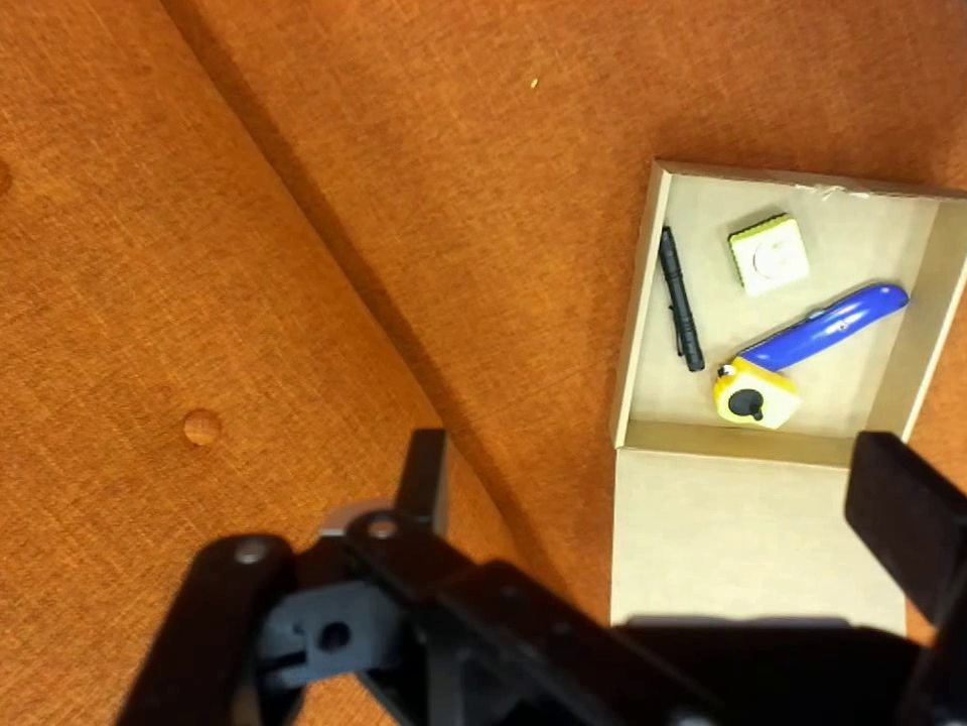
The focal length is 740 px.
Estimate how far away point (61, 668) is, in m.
0.39
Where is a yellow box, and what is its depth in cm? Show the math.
Pixel: (770, 254)
Endpoints: (738, 266), (803, 244)
Span in the image = √((803 - 738)² + (266 - 244)²) = 69 px
Actual span ≈ 5.3 cm
Depth = focal length · actual span / span in the image = 740 · 5.3 / 69 = 56.8 cm
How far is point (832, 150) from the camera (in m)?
0.61
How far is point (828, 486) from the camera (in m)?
0.69
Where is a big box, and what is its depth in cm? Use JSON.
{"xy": [928, 314], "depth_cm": 60.8}
